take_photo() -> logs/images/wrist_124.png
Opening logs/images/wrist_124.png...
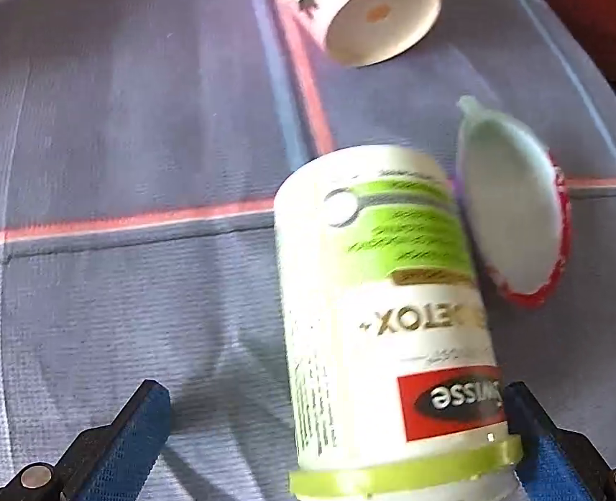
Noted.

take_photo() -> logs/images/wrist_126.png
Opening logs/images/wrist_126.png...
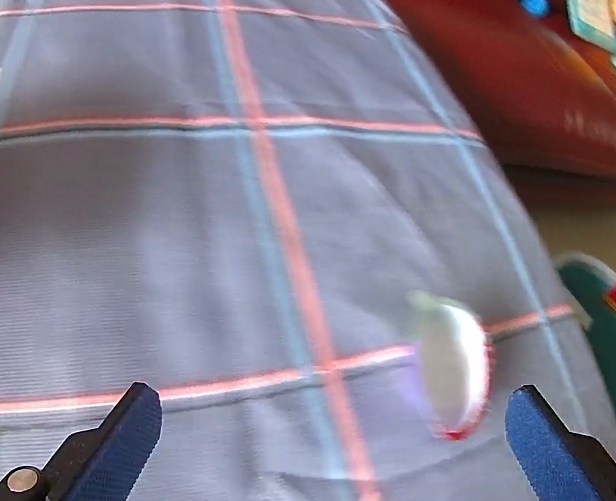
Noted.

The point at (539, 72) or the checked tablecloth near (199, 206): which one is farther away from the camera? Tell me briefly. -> the point at (539, 72)
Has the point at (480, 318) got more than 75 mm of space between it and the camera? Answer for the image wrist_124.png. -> Yes
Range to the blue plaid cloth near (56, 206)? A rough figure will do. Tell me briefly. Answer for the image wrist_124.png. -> Looks like 134 mm.
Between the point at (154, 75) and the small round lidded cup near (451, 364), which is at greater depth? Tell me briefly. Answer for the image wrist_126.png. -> The point at (154, 75) is farther.
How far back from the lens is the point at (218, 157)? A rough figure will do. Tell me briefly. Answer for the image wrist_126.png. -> I'd say 254 mm.
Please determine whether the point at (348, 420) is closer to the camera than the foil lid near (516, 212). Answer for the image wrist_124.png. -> Yes
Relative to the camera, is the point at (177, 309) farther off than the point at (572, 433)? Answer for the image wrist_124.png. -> Yes
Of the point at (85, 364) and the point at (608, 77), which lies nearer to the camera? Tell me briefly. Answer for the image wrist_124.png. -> I'd say the point at (85, 364).
